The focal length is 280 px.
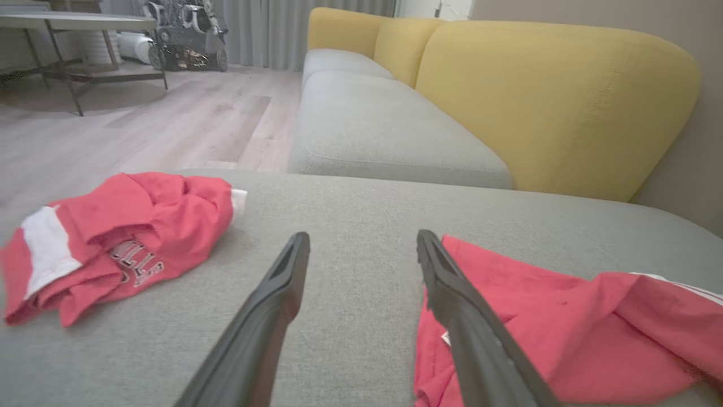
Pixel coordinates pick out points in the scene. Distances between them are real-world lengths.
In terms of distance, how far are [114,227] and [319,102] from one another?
0.776m

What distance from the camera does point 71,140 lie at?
3.891ft

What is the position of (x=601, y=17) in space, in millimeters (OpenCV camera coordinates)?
(771, -637, 836)

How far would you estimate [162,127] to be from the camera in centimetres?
142.9

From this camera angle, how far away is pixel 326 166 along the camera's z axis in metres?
0.605

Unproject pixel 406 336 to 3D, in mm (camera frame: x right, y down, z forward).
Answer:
(37, 100, 226)

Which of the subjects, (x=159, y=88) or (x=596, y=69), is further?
(x=159, y=88)

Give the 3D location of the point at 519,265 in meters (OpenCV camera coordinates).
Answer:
(0.171, 0.055, 0.296)

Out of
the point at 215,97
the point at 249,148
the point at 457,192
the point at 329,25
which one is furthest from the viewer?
the point at 329,25

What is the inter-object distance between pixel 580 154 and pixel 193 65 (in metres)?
3.223

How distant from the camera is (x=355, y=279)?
0.266 meters

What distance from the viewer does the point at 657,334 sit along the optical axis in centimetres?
22.7

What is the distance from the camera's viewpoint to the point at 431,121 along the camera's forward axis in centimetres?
84.3

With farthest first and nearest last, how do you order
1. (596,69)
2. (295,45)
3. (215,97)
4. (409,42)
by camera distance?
(295,45) > (215,97) > (409,42) > (596,69)

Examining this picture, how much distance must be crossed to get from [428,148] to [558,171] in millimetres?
315

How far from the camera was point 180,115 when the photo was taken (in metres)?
1.602

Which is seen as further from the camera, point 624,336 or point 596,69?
point 596,69

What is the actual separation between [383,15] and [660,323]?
382.7 centimetres

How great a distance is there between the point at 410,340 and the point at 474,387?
0.176 m

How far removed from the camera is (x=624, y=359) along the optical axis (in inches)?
8.53

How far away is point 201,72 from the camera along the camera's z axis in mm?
2641

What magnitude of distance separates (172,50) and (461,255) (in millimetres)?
3317

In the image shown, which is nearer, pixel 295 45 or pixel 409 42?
pixel 409 42
